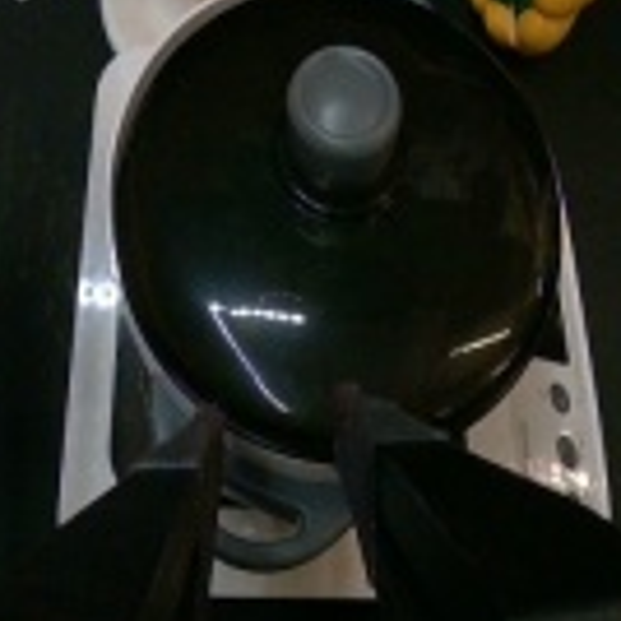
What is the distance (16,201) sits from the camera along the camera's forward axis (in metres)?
0.28

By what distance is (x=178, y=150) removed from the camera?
0.17 m

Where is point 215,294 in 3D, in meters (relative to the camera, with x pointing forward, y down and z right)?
(0.157, -0.003, -0.021)

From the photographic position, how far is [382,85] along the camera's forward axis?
0.530 ft

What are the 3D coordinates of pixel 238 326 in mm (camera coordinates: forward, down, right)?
(155, 3, -15)

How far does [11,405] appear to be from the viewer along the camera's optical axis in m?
0.25

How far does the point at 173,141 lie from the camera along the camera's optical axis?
0.17m

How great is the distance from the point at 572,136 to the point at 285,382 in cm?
21.8

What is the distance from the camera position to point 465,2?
0.34 meters

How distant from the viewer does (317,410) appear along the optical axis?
15.2cm

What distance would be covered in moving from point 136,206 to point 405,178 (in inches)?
2.45

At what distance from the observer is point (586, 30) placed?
1.128ft

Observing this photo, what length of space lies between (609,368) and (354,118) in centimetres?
17.1

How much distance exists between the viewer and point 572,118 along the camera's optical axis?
0.33 metres

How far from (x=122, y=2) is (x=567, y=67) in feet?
0.65

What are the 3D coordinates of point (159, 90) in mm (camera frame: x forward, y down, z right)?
(177, -41, -37)
